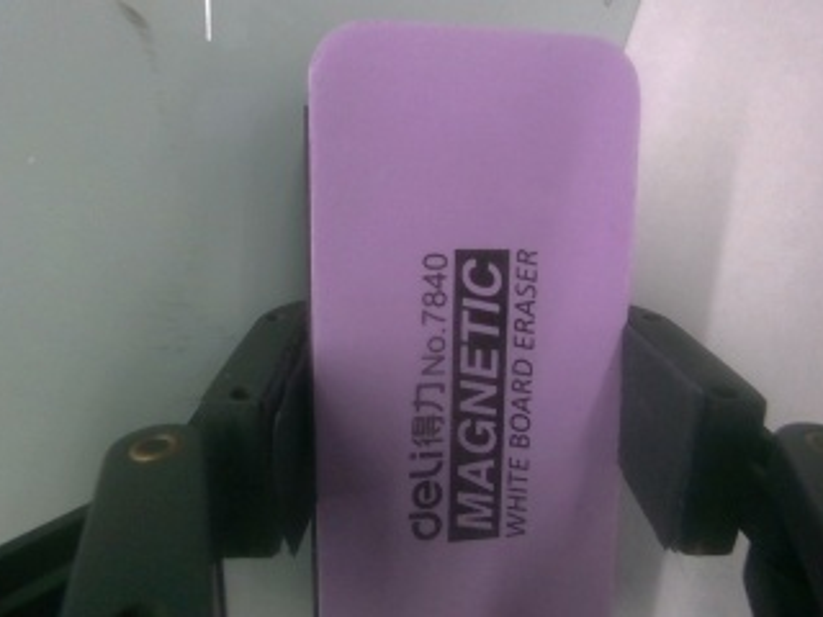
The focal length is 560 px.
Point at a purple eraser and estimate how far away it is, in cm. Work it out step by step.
Pixel: (474, 122)
Edge pixels: (312, 320), (623, 320)
Size in the image = 623 − 312 = 311 px
True size ≈ 4.5 cm
Distance from the camera = focal length × true size ÷ size in the image = 560 × 4.5 ÷ 311 = 8.1 cm
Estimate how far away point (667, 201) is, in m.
0.14
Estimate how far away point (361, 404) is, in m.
0.08
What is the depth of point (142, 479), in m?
0.06
